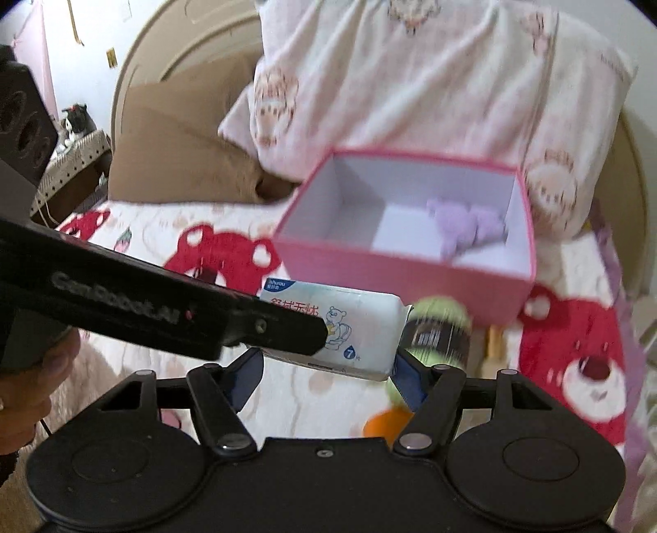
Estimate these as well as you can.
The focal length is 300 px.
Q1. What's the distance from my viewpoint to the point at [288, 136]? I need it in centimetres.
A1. 46.9

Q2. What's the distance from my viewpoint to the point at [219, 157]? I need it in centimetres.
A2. 54.1

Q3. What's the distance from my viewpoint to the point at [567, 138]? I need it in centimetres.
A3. 29.2

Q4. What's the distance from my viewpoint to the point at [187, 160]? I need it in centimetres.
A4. 57.1

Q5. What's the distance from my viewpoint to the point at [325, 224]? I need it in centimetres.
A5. 46.2

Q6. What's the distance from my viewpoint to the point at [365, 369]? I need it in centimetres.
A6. 12.3

